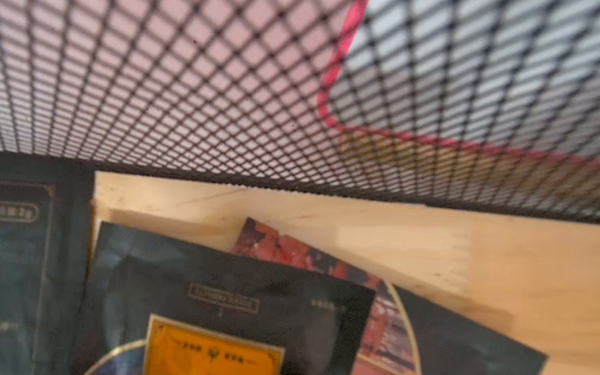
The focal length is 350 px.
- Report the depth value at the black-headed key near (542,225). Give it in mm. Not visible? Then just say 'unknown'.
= unknown
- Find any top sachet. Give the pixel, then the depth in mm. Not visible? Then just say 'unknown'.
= (229,286), 94mm
